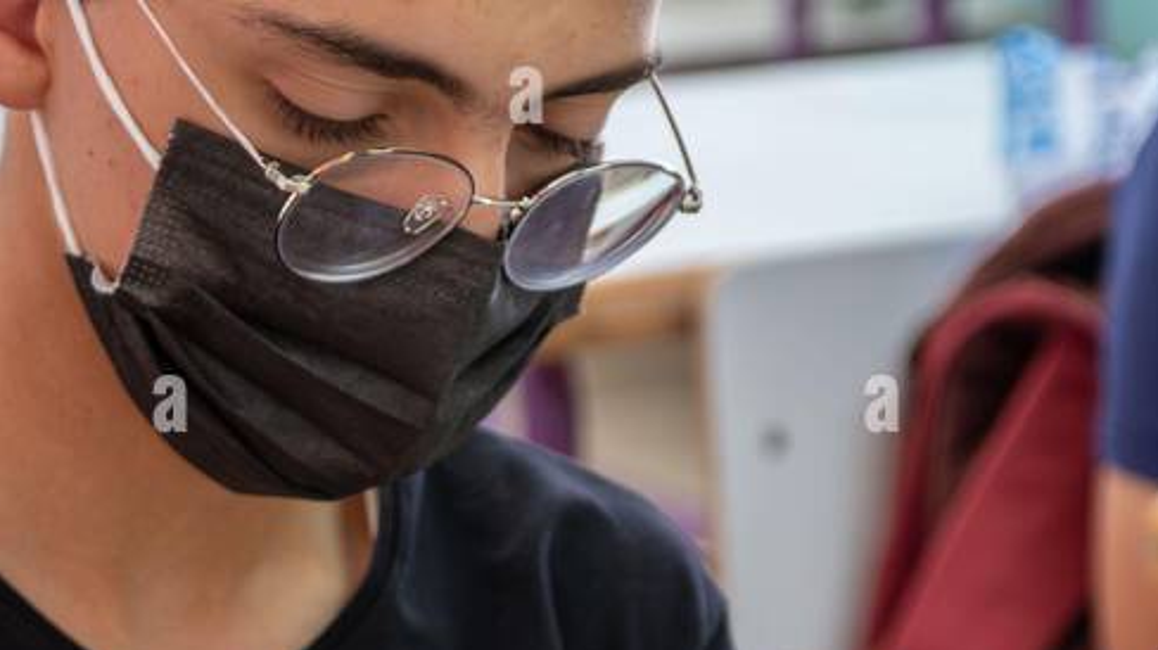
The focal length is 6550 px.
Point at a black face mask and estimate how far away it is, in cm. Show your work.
Pixel: (300, 335)
Opposite edges: (67, 259), (511, 390)
Apparent size = √((511 − 67)² + (390 − 259)²) = 463 px
Actual size ≈ 13.4 cm
Distance = focal length × actual size ÷ apparent size = 6550 × 13.4 ÷ 463 = 189.6 cm
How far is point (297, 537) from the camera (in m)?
1.967
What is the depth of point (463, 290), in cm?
189.7
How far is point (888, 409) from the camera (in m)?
2.936
